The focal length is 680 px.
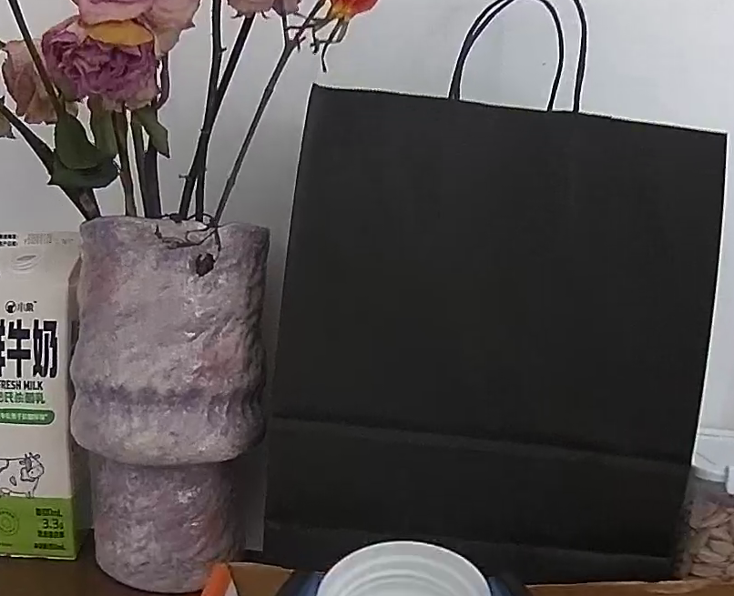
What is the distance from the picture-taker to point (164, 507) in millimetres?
405

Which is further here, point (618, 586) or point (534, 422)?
point (534, 422)

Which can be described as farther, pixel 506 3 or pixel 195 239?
pixel 506 3

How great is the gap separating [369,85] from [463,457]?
27.8cm

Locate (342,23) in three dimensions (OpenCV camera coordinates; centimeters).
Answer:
(-1.2, -12.2, 28.3)

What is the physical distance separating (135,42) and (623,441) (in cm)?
34.3

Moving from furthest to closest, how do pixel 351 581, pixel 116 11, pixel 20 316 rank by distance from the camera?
pixel 20 316 → pixel 116 11 → pixel 351 581

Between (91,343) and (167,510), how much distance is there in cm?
11.6

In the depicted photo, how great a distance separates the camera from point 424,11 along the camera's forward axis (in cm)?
48.8

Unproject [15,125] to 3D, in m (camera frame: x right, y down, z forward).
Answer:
(-0.214, -0.114, 0.370)

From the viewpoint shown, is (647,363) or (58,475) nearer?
(647,363)

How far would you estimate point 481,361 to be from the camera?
38.6cm

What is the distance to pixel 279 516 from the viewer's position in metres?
0.394

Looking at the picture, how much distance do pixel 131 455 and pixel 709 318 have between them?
353 mm

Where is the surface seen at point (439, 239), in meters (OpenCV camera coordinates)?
(0.041, -0.034, 0.389)

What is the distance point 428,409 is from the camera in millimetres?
388

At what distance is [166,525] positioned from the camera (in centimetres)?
40.6

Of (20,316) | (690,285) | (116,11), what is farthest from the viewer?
(20,316)

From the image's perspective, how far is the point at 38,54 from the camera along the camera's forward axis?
37.7cm

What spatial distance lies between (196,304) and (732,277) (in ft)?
1.283

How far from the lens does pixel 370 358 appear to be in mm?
391

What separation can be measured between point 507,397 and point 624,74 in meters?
0.276

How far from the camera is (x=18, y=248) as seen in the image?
0.442 metres
